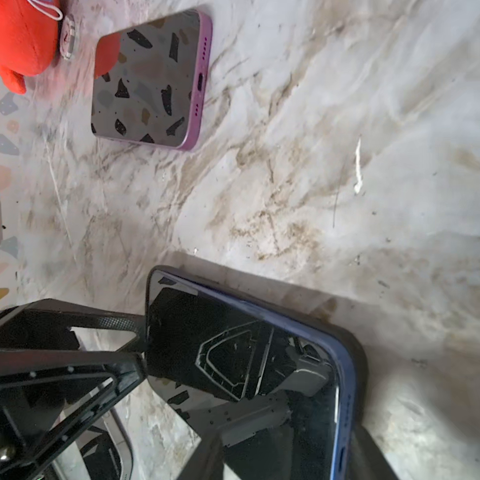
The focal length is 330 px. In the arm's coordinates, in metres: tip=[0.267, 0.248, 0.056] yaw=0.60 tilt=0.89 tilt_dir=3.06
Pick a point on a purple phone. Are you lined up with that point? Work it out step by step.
Purple phone: pixel (153, 78)
Where the gripper would land if lowered vertically: (330, 421)
Offset right in the picture ~ -0.135 m
Offset up in the picture ~ 0.162 m
Picture right, in the arm's axes = (cos(yaw), sin(yaw)) = (cos(0.60), sin(0.60)) = (0.825, 0.565)
Picture up, in the arm's axes = (-sin(yaw), cos(yaw)) = (-0.565, 0.825)
Move = offset right * picture right + offset up * picture up = -0.135 * (0.825, 0.565) + 0.162 * (-0.565, 0.825) = (-0.203, 0.057) m
Goal = tip + move = (0.267, 0.248) + (-0.203, 0.057) = (0.064, 0.305) m
Distance to move = sqrt((-0.203)**2 + 0.057**2) = 0.211 m
Lined up (within 0.02 m)? 0.211 >= 0.02, so no
